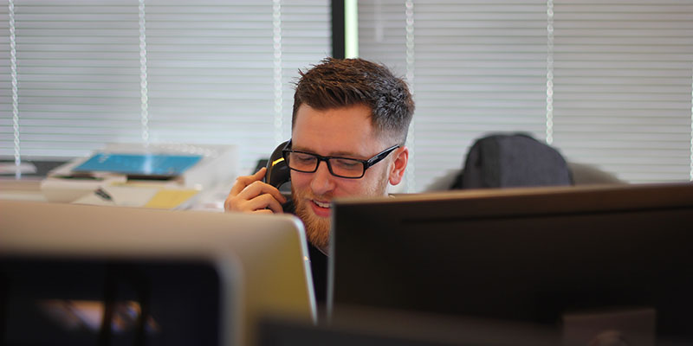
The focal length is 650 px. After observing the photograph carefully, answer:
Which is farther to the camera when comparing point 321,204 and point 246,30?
point 246,30

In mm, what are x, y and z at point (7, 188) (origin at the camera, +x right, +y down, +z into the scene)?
(-1558, 70, 3006)

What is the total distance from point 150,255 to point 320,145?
98 centimetres

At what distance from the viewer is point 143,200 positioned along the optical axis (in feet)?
7.70

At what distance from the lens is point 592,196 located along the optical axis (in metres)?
0.83

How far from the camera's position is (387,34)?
122 inches

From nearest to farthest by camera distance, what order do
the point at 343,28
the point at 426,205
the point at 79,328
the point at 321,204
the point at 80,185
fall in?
the point at 79,328 < the point at 426,205 < the point at 321,204 < the point at 80,185 < the point at 343,28

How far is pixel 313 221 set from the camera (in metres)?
1.55

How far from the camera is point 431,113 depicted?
123 inches

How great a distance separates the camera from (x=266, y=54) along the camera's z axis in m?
3.10

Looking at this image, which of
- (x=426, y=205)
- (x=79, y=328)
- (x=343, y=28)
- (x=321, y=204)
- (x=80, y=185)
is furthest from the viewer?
(x=343, y=28)

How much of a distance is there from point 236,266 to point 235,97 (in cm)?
258

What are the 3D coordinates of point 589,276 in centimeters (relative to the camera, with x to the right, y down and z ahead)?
(31, 13, 85)

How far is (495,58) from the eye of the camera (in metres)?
3.06

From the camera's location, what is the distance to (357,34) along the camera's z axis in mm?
3119

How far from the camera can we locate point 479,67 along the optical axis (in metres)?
3.07

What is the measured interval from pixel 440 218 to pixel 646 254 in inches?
11.3

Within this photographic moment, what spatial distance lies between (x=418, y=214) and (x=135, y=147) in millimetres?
2337

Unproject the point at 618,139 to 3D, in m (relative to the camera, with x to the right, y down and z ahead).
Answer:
(1.28, -0.16, 3.08)

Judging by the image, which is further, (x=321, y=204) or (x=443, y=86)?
(x=443, y=86)

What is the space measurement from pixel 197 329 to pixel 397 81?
3.82 ft

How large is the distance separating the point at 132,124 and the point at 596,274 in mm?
2767

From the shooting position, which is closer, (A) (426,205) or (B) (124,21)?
(A) (426,205)
